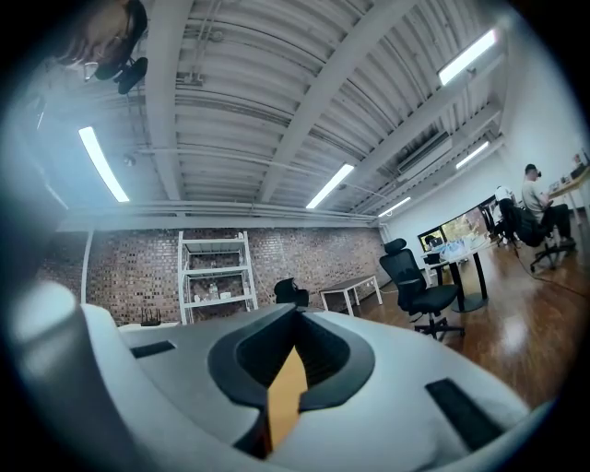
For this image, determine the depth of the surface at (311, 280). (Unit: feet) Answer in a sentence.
The range from the camera to the surface at (311, 280) is 9.4 feet.
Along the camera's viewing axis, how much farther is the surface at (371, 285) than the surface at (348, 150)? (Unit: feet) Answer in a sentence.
Relative to the surface at (348, 150), the surface at (371, 285) is further back by 5.2 feet.
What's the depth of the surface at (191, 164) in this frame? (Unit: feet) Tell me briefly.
The surface at (191, 164) sits 5.2 feet from the camera.
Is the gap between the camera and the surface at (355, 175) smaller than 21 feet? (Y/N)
Y
